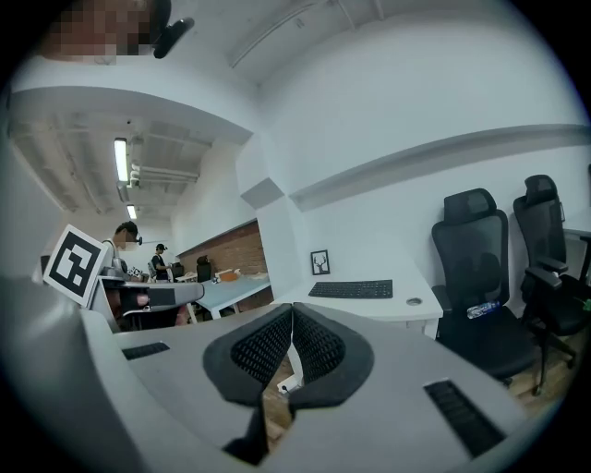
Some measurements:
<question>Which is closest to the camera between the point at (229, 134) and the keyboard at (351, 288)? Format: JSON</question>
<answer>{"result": "keyboard at (351, 288)"}</answer>
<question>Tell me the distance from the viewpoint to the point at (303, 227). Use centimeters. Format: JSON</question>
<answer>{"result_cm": 123.8}</answer>
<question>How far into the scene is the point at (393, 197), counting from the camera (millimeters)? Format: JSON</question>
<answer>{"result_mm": 842}</answer>
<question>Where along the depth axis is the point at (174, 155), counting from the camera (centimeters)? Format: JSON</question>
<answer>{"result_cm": 190.6}</answer>
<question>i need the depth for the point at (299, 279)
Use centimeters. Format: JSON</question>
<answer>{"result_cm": 110.8}</answer>
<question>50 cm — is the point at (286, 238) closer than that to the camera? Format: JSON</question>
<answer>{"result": false}</answer>
